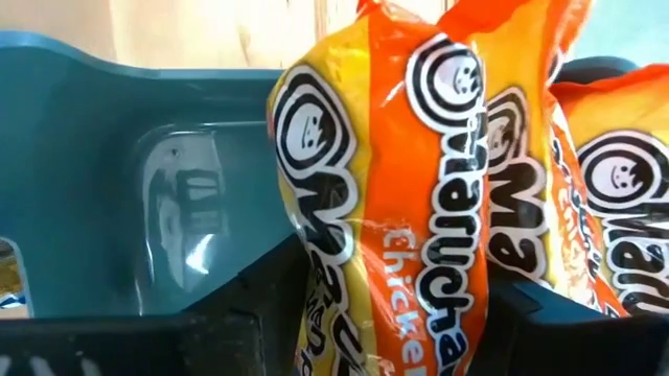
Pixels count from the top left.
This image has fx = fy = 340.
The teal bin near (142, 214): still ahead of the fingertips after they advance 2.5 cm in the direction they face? yep
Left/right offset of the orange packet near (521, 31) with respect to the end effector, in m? right: 0.030 m
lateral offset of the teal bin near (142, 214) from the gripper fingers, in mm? left: 103 mm
